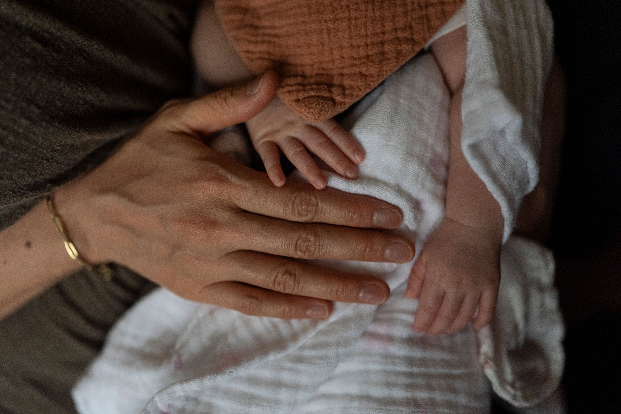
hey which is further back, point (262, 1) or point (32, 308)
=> point (32, 308)
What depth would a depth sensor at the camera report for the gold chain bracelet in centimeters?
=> approximately 21.9 centimeters
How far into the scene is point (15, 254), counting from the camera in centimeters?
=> approximately 21.4 centimeters
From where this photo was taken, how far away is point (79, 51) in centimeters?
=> approximately 18.3 centimeters
